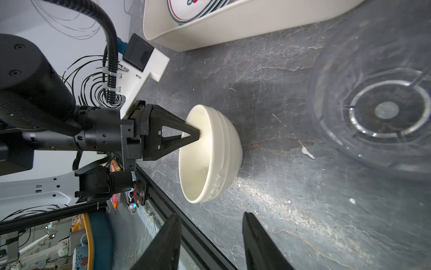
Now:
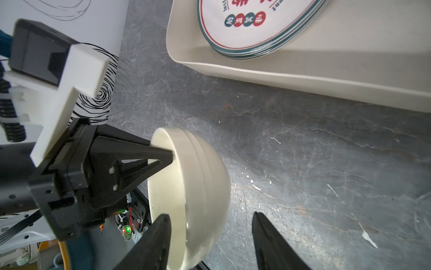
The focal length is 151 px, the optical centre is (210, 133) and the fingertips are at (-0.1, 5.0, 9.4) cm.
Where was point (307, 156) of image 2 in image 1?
[256, 95]
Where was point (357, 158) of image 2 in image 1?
[291, 82]
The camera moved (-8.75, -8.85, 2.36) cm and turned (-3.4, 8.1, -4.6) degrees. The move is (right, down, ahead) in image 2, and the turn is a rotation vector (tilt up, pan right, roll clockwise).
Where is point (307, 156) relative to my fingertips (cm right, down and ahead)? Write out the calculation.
Same point in image 1: (256, 95)
Lens distortion: small
Corrected for the turn = (256, 95) rotated by (3.4, -8.1, 4.6) degrees = (237, 90)
Disparity in x = 237 - 307 = -70 px
Pixels from centre = 237 - 210 = 27 px
Depth = (focal length * move right - pixels from centre * move ahead) / disparity = (151 * (-8.75) - 27 * 2.36) / (-70) = (-1321.25 - 63.72) / (-70) = -1384.97 / (-70) = 19.8 cm
Right of the camera ≈ 12.8 cm
Down from the camera ≈ 2.8 cm
From the fingertips = (right, down, depth) - fingertips = (12.8, 2.8, 19.8) - (-0.1, 5.0, 9.4) = (12.9, -2.2, 10.4) cm
Between the fingers? no
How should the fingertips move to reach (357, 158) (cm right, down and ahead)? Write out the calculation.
Same point in image 1: (291, 82)
Lens distortion: small
Corrected for the turn = (291, 82) rotated by (3.4, -8.1, 4.6) degrees = (270, 81)
Disparity in x = 270 - 357 = -87 px
Pixels from centre = 270 - 210 = 60 px
Depth = (focal length * move right - pixels from centre * move ahead) / disparity = (151 * (-8.75) - 60 * 2.36) / (-87) = (-1321.25 - 141.6) / (-87) = -1462.85 / (-87) = 16.8 cm
Right of the camera ≈ 16.4 cm
Down from the camera ≈ 2.6 cm
From the fingertips = (right, down, depth) - fingertips = (16.4, 2.6, 16.8) - (-0.1, 5.0, 9.4) = (16.5, -2.4, 7.4) cm
Between the fingers? no
